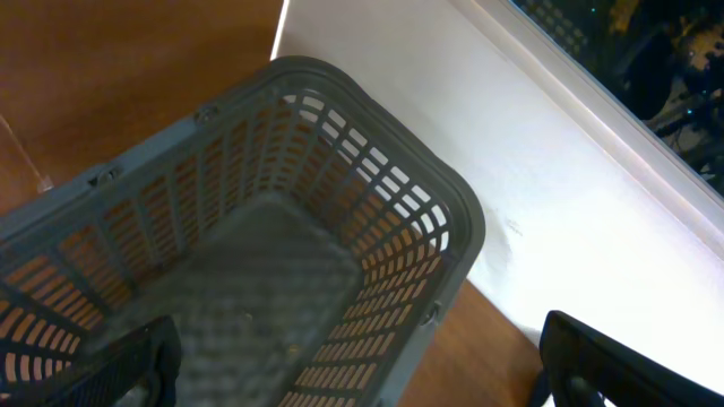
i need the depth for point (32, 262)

About 10.7 in

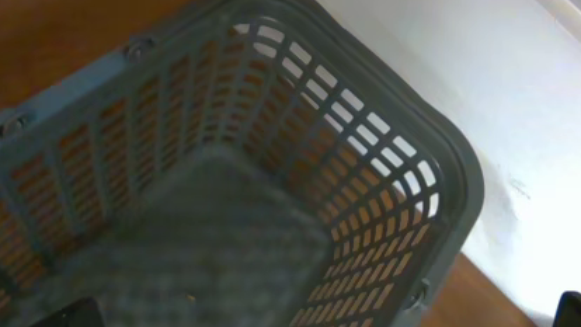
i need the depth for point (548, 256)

About 24.0 in

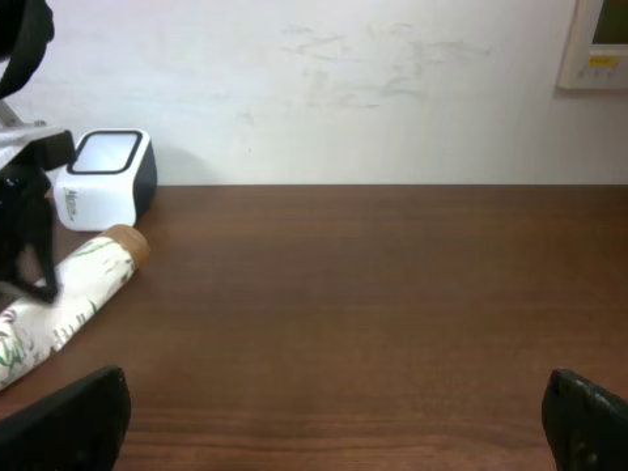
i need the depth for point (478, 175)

About 24.7 in

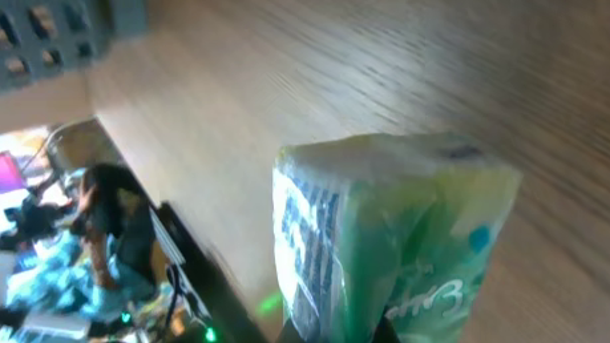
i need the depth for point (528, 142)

About 4.9 in

